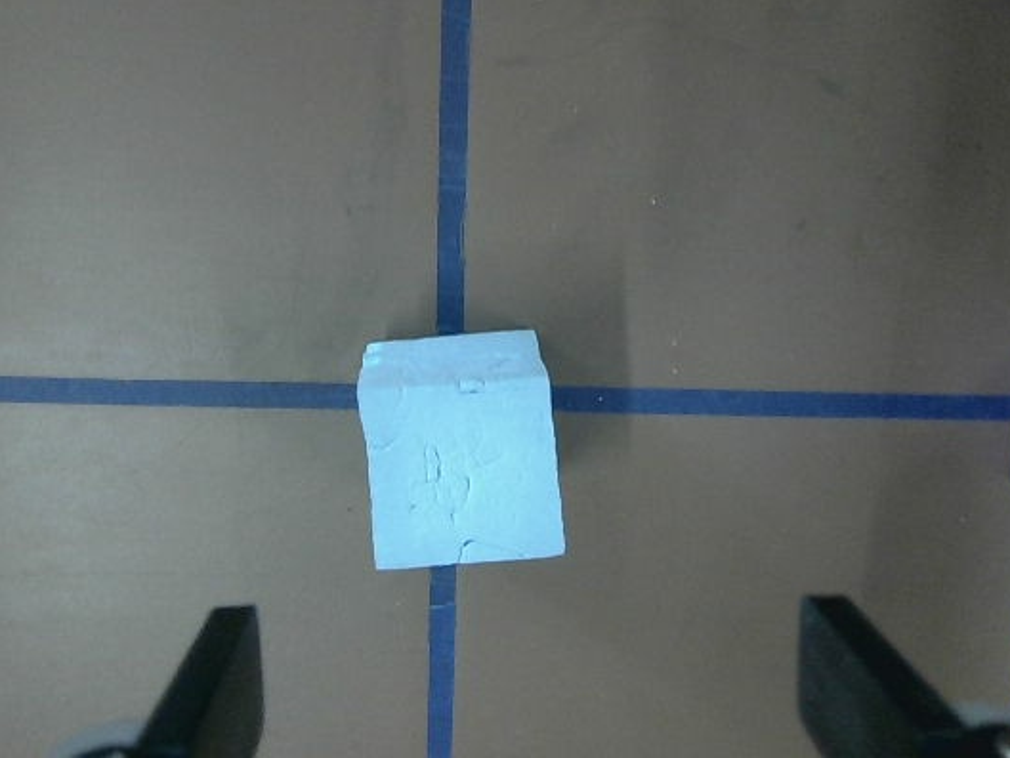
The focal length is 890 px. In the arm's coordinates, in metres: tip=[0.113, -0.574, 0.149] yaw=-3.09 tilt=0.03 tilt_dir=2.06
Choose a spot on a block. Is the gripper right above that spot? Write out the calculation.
Block: pixel (457, 409)
Spot straight below the gripper: (494, 443)
Error right in the image ≈ -0.010 m
Error up in the image ≈ 0.012 m
Image right, in the arm's axes = (cos(yaw), sin(yaw)) = (cos(-3.09), sin(-3.09)) = (-0.999, -0.052)
Image up, in the arm's axes = (-sin(yaw), cos(yaw)) = (0.052, -0.999)
Move = error right × image right + error up × image up = -0.010 × (-0.999, -0.052) + 0.012 × (0.052, -0.999) = (0.011, -0.011) m
Target = tip + move = (0.113, -0.574) + (0.011, -0.011) = (0.124, -0.585) m
Distance to move = √(0.011² + (-0.011)²) = 0.016 m
Lined up (within 0.02 m)? 0.016 < 0.02, so yes
